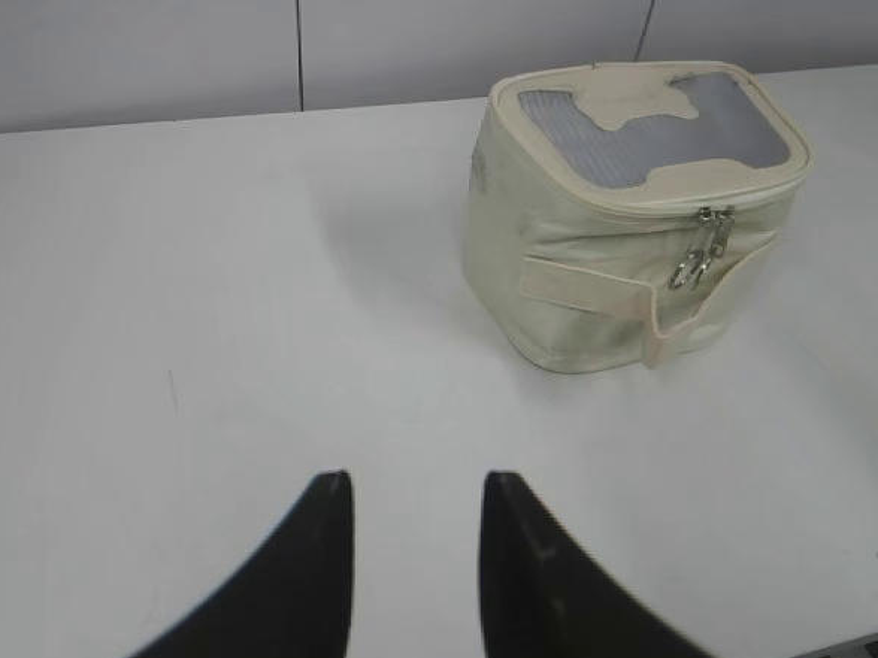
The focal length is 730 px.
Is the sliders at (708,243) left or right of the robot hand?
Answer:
Right for the sliders at (708,243).
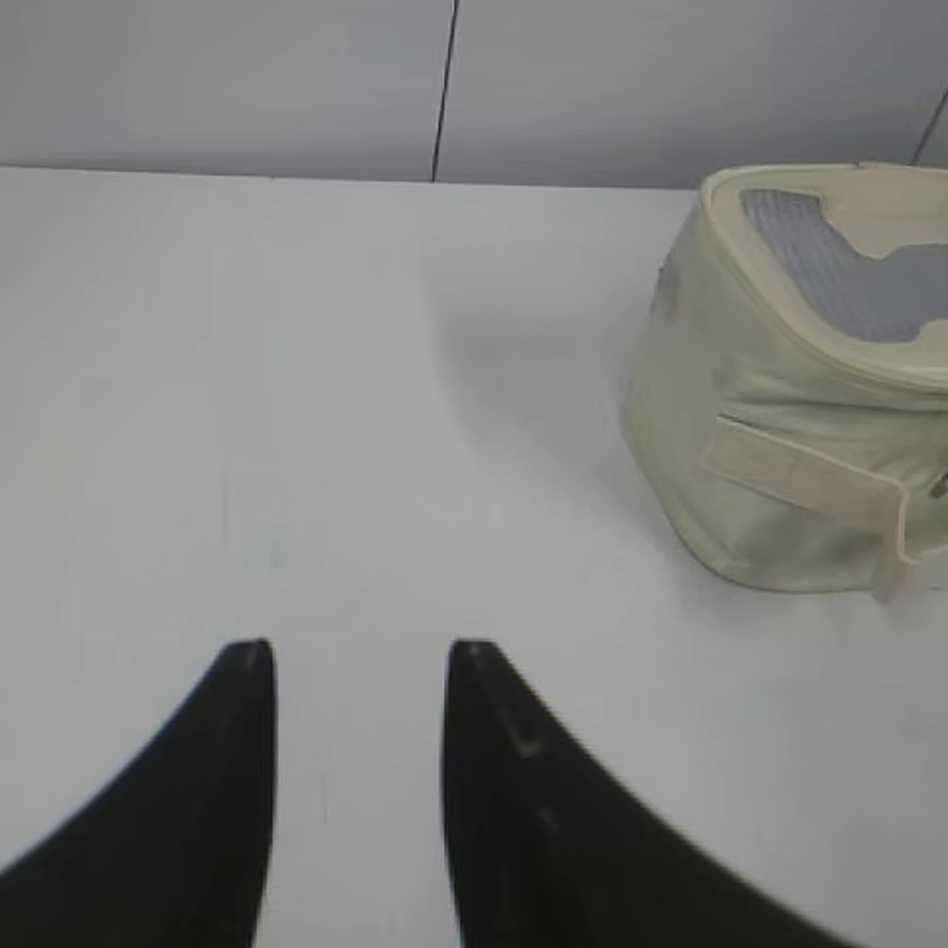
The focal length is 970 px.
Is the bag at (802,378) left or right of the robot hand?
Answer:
Right for the bag at (802,378).
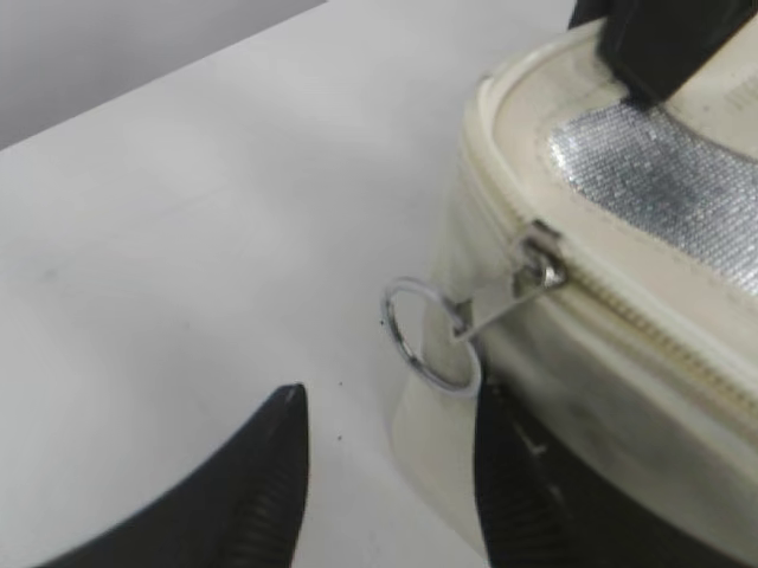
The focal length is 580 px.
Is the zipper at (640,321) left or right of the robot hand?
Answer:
Right for the zipper at (640,321).
